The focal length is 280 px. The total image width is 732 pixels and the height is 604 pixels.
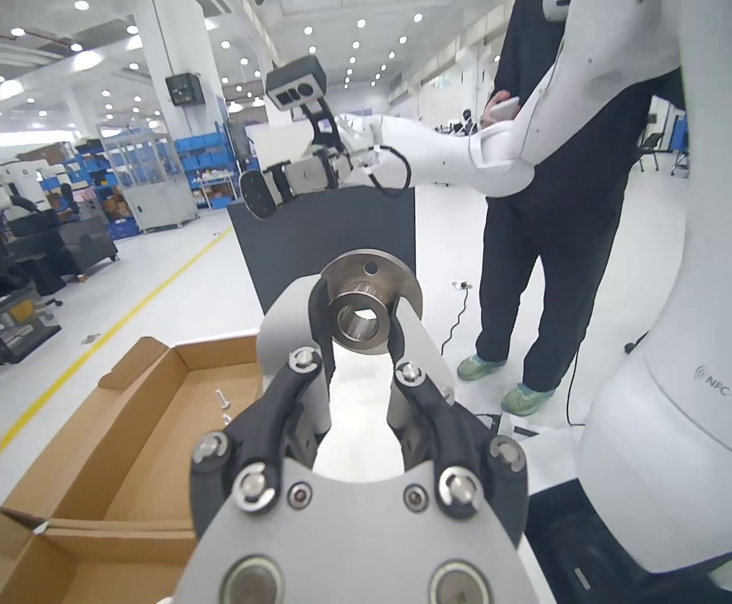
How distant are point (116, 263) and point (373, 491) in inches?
201.37

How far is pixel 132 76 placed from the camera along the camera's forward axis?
514.3 cm

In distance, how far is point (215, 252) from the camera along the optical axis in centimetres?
369.9

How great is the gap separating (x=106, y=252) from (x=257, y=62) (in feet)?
19.054

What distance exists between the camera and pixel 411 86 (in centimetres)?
660.0

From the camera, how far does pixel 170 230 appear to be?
531.0cm

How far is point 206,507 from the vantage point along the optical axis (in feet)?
0.200

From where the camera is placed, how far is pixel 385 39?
6073 millimetres

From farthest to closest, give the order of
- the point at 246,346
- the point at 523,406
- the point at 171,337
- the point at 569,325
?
1. the point at 171,337
2. the point at 523,406
3. the point at 569,325
4. the point at 246,346

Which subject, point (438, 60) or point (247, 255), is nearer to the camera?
point (247, 255)

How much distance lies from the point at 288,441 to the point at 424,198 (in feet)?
17.817

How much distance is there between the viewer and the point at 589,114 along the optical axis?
0.345m

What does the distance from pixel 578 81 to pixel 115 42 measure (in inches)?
330.65

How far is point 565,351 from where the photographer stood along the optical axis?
0.951 metres

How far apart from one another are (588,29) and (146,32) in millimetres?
7153

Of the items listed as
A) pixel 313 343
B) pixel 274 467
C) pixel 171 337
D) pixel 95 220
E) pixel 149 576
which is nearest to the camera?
pixel 274 467

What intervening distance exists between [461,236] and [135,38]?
289.91 inches

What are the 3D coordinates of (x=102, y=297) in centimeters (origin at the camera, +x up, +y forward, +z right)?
(9.3, 276.0, -270.1)

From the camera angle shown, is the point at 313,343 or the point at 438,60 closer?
the point at 313,343

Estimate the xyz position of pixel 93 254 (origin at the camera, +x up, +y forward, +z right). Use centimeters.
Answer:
(70.0, 354.9, -361.7)

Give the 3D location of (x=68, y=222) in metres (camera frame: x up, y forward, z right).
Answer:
(1.106, 3.349, -3.822)

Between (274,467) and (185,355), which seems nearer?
(274,467)

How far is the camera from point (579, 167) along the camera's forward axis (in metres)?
0.611
